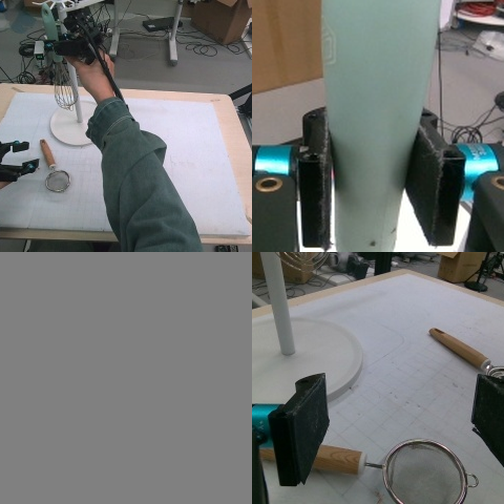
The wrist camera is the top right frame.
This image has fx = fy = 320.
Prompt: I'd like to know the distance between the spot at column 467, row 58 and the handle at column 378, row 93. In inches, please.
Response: 90.2 in.

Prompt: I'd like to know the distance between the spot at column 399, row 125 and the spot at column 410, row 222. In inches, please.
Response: 16.6 in.

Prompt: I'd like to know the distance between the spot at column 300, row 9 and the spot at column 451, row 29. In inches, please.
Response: 54.3 in.

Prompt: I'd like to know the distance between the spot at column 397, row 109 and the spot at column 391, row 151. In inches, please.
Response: 0.5 in.

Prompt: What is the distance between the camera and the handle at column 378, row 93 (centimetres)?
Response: 7.7 cm.

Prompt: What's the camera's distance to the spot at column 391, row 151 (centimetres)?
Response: 8.8 cm.

